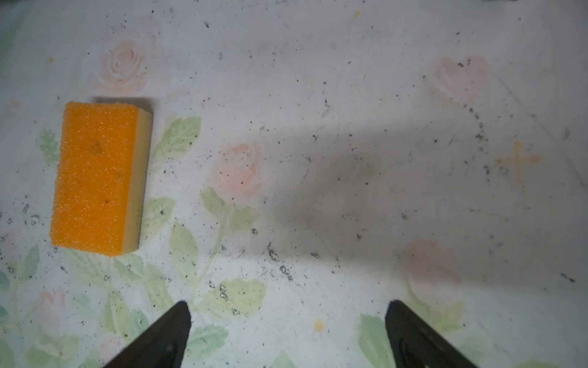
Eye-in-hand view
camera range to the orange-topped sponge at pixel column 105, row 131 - 0.171 m.
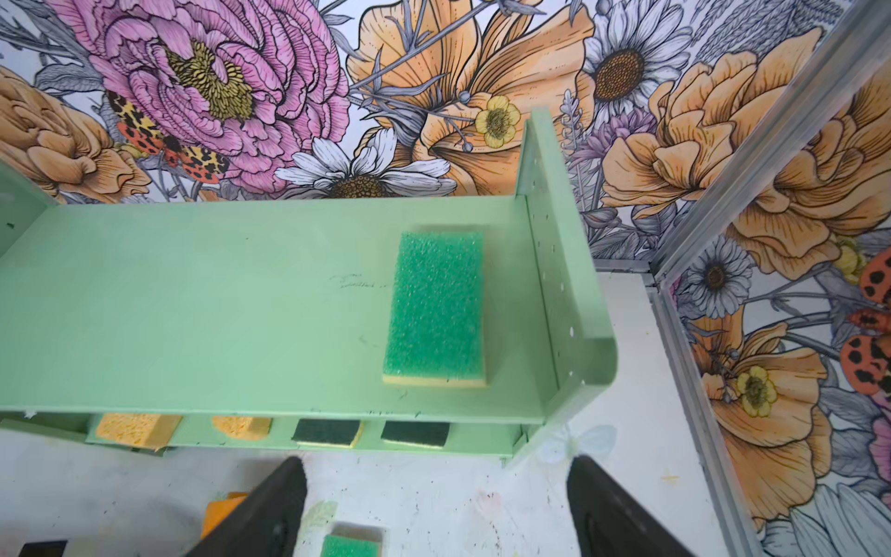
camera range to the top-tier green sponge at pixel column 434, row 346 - 0.204 m.
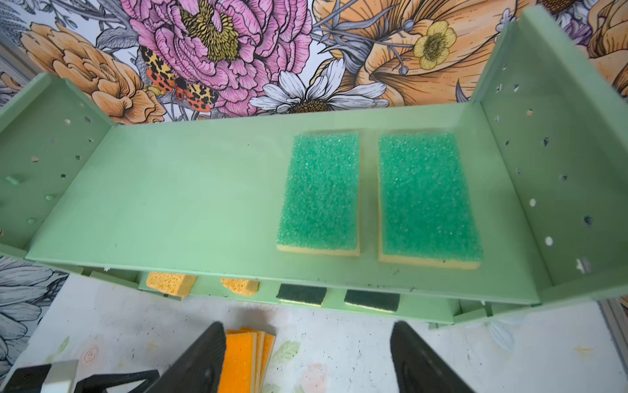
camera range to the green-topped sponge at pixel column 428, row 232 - 0.162 m.
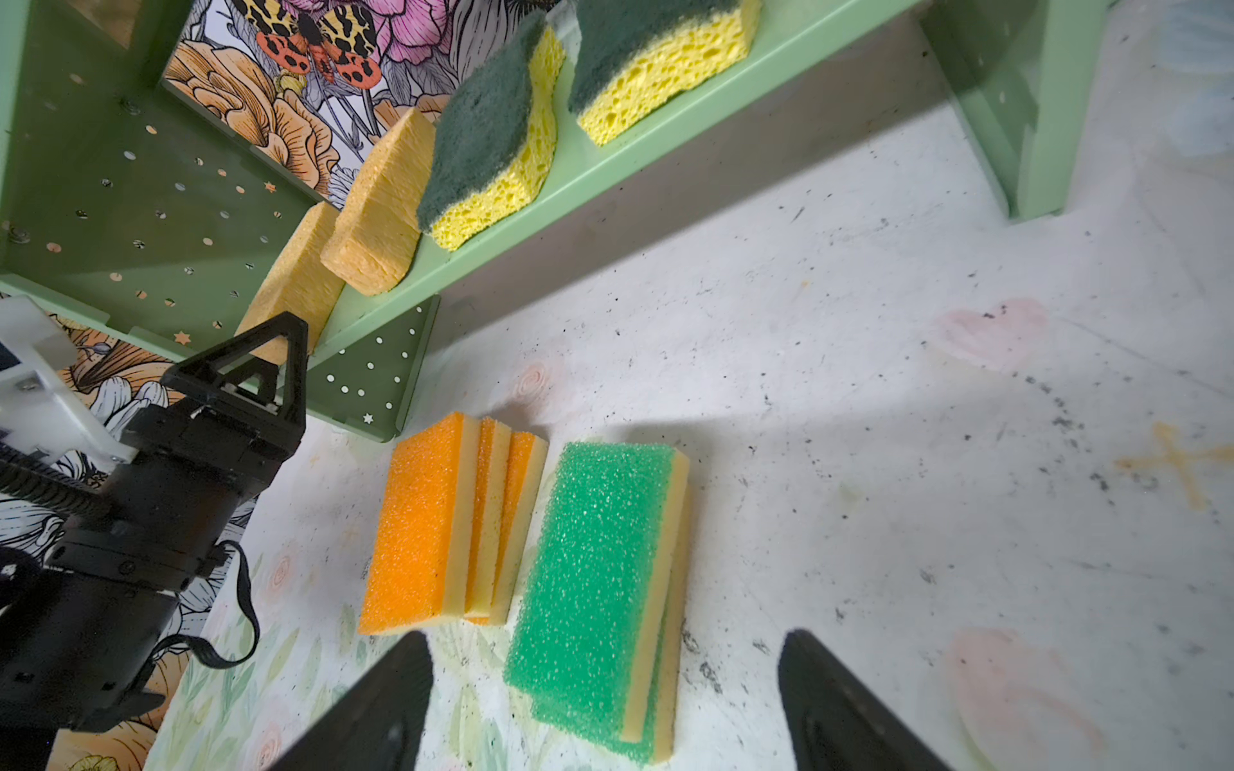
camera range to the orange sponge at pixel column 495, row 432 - 0.294 m.
